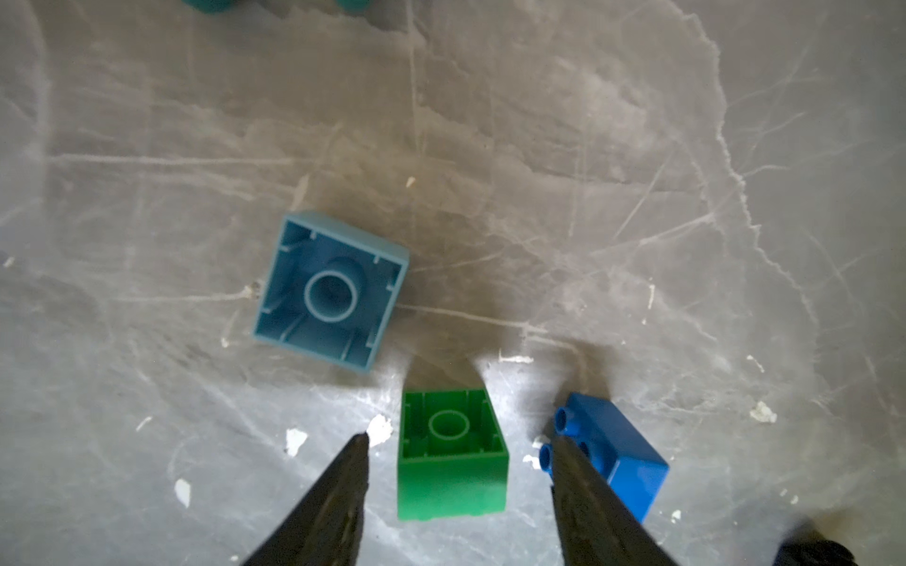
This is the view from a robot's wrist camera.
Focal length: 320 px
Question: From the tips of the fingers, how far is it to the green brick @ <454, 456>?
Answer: 0.004m

